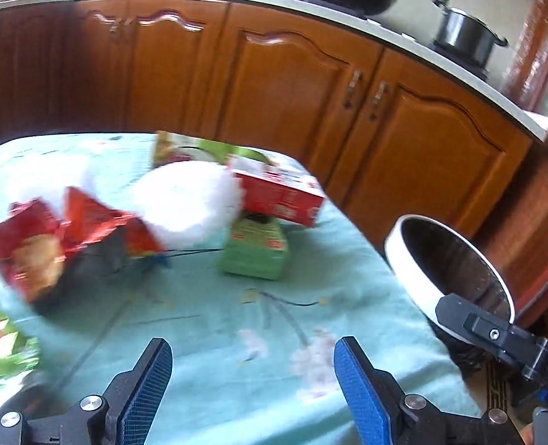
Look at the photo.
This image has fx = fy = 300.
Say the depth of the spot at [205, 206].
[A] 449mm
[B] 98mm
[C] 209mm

C

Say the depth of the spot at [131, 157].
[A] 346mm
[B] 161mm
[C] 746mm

A

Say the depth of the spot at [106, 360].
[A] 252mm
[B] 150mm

B

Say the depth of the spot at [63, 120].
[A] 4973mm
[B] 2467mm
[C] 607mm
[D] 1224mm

D

